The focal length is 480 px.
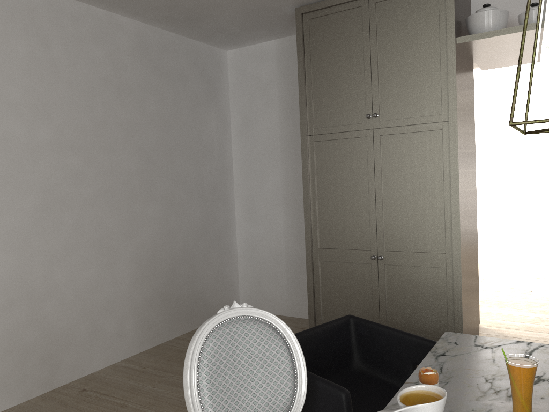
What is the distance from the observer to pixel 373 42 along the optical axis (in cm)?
304

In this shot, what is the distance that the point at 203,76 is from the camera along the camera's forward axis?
4.02 metres

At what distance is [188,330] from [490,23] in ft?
9.94

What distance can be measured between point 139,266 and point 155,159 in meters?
0.80

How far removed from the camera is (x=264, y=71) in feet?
13.4

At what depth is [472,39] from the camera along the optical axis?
2742mm

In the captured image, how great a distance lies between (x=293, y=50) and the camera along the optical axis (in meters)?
3.94

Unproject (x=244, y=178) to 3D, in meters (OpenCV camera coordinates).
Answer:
(-0.27, -0.25, 4.29)

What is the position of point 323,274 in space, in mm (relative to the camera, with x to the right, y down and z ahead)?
(346, 483, 3358)

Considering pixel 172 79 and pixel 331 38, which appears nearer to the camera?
pixel 331 38

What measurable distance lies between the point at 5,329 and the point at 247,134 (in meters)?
2.44

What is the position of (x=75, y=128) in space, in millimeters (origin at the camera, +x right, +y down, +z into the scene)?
(-1247, -486, 2985)

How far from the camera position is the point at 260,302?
4.29m

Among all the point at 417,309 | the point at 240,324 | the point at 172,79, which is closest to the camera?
the point at 240,324

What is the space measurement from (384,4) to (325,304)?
2031mm

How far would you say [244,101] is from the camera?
423 centimetres

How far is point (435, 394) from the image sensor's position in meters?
1.10

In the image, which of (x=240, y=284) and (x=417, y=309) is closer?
(x=417, y=309)

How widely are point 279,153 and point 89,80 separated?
1.63 meters

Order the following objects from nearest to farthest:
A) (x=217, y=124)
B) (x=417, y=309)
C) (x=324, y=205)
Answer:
1. (x=417, y=309)
2. (x=324, y=205)
3. (x=217, y=124)

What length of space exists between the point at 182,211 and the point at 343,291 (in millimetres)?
1417

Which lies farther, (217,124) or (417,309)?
(217,124)

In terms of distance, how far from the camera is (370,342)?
6.42ft
